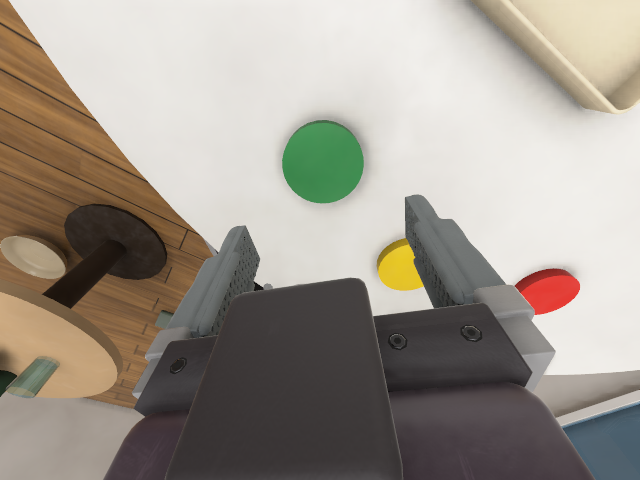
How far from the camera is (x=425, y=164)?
229 millimetres

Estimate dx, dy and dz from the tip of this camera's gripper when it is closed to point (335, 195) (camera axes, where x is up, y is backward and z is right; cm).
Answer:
(3.5, -7.6, 1.0)

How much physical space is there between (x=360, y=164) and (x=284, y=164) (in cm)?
6.5

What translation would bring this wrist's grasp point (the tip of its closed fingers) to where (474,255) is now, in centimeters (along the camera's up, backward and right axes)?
(-1.2, 6.2, 5.4)

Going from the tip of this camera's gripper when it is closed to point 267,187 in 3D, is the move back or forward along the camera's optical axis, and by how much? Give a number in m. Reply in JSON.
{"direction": "forward", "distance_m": 0.085}

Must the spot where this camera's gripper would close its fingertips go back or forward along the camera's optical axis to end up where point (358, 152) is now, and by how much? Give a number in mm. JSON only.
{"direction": "forward", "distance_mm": 53}

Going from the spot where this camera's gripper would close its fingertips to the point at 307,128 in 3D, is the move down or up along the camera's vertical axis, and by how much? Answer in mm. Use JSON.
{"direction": "up", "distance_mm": 82}

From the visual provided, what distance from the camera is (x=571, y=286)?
0.299 metres

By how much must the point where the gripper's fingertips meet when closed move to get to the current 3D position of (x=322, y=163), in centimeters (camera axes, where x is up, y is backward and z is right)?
(5.9, -5.9, -0.2)

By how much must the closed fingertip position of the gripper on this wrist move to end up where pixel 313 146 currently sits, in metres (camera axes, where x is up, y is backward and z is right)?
(0.071, -0.051, -0.009)

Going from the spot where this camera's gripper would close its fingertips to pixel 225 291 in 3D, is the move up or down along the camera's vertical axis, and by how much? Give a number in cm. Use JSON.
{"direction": "down", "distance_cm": 2.9}

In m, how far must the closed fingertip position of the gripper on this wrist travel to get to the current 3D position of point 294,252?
0.136

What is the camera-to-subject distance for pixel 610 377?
3.452 ft

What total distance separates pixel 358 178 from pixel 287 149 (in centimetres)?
6.6

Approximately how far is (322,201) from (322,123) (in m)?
0.067

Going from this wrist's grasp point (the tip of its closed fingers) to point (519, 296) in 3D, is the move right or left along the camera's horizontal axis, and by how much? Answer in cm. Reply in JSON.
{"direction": "right", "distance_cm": 5.6}

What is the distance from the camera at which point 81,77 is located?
192mm

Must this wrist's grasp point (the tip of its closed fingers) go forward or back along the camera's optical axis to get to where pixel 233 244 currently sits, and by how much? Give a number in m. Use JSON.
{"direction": "back", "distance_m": 0.019}

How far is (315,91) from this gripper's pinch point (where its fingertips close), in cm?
11.5

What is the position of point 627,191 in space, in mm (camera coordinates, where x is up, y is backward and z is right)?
(46, -243, 293)
